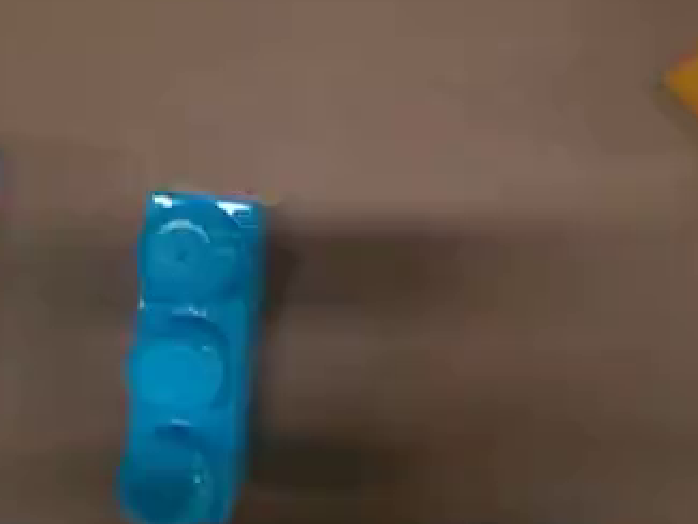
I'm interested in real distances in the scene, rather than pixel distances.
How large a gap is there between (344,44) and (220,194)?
0.204 ft

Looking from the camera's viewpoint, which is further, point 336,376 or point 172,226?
point 336,376

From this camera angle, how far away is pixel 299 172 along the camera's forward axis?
0.27 metres

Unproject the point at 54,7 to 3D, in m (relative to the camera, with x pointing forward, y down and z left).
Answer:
(0.266, -0.083, 0.096)

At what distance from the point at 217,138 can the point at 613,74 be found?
0.414 feet

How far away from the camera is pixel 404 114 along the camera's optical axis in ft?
0.88

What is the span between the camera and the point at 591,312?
0.887 ft

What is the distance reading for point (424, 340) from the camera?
0.27 metres

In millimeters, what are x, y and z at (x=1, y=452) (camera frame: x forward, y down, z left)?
(273, 65, 118)

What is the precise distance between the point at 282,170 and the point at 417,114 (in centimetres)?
4.7

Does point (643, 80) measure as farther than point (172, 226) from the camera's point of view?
Yes

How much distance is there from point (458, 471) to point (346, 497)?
3.8 cm

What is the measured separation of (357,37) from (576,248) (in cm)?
9.7

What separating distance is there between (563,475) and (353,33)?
158 mm

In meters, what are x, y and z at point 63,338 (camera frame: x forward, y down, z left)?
(0.271, 0.025, 0.095)

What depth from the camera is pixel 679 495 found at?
27.3 centimetres

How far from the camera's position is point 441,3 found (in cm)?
26.6

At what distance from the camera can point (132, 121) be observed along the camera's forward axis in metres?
0.27

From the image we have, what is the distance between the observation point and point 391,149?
26.8 cm

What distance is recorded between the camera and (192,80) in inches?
10.51

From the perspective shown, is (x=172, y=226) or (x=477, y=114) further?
(x=477, y=114)
